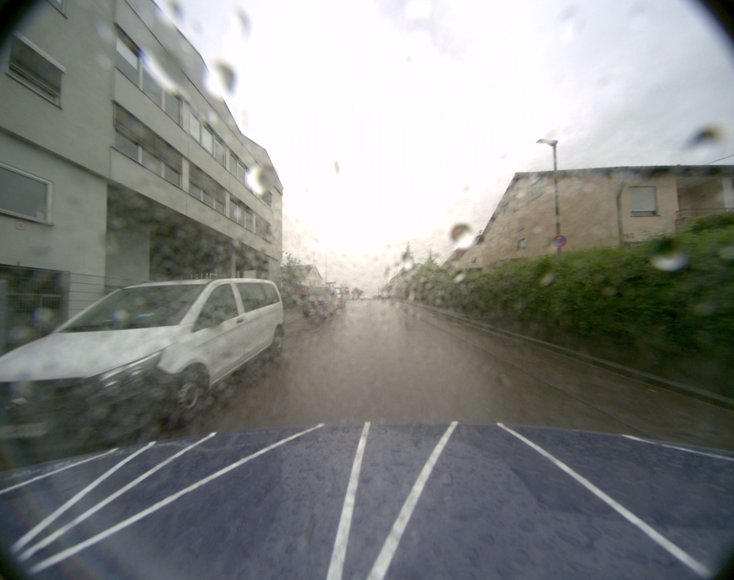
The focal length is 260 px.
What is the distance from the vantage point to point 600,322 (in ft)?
22.3

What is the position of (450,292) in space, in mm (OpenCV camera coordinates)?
(5904, -12, 18417)

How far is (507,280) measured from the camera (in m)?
10.8

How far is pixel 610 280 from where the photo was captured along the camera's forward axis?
20.1 ft

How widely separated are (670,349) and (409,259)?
46.9 m

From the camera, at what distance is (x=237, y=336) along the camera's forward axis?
444 centimetres

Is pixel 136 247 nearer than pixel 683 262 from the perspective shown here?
No

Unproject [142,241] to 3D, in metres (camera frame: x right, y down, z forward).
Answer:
(-13.39, -3.02, 15.25)

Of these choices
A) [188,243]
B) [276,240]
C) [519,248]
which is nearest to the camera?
[519,248]

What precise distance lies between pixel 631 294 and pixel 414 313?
457 inches

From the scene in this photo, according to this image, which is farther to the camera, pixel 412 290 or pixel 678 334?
pixel 412 290

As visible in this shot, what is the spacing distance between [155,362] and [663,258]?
342 inches

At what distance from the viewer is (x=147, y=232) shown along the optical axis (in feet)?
51.0

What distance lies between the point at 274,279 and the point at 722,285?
1119 inches

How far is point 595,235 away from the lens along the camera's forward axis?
11760mm

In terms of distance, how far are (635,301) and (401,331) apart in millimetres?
6535

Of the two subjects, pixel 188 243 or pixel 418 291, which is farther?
pixel 418 291

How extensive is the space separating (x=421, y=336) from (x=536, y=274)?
4610 millimetres

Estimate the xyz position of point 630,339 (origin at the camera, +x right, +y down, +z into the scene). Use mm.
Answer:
(6280, 1122, 6174)

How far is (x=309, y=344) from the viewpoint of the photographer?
823cm

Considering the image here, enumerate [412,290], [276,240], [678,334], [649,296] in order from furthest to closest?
[412,290]
[276,240]
[649,296]
[678,334]

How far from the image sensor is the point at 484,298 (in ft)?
42.8

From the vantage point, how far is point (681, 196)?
1223 centimetres
